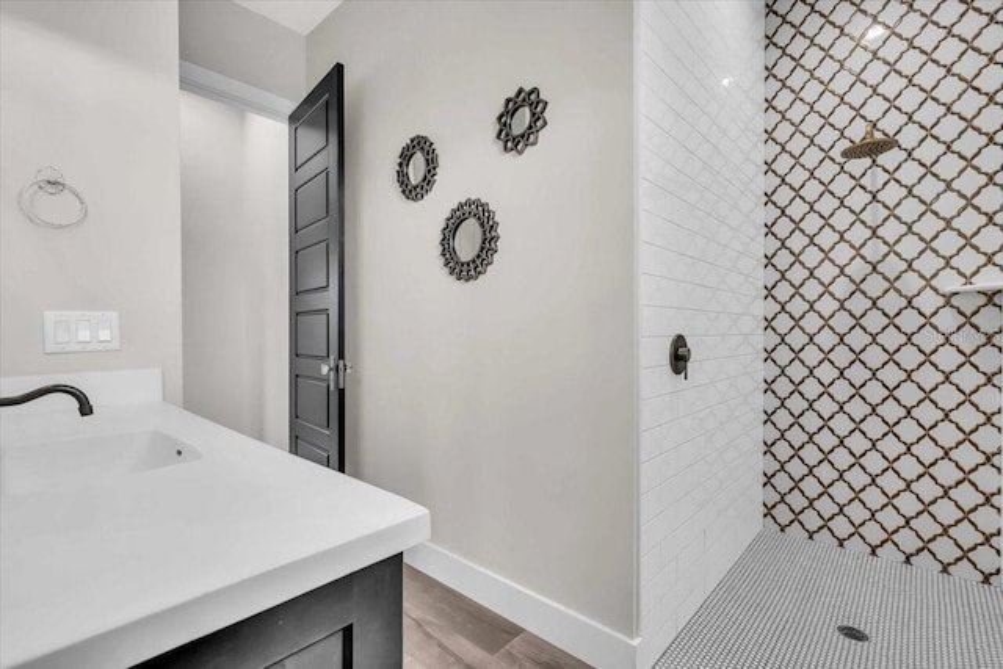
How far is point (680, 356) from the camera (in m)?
1.625
